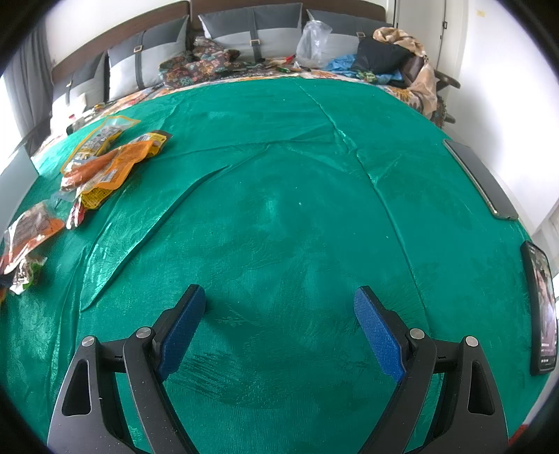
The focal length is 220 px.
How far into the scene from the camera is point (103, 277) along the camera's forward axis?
12.2cm

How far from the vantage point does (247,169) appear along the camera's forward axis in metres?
0.19

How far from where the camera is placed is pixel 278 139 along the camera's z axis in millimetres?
225

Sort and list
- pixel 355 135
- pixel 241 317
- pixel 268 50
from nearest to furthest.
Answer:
pixel 241 317, pixel 355 135, pixel 268 50

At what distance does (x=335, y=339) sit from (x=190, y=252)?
106mm

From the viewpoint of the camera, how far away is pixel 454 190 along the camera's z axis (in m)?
0.18

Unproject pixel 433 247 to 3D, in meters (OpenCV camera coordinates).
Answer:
(0.123, 0.013, 0.137)

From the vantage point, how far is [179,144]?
23.0 centimetres

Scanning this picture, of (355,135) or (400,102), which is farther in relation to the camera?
(400,102)

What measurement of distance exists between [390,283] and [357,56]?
125.6cm

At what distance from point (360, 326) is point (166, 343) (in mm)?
99

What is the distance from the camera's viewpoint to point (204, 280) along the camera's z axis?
12.5 cm

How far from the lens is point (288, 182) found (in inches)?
7.04

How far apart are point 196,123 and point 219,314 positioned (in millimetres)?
266

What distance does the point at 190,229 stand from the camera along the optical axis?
5.88 inches

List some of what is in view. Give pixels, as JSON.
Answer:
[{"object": "plastic bag", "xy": [314, 38]}, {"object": "phone", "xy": [542, 311]}]

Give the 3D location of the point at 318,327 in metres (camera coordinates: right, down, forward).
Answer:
(0.022, 0.053, 0.108)
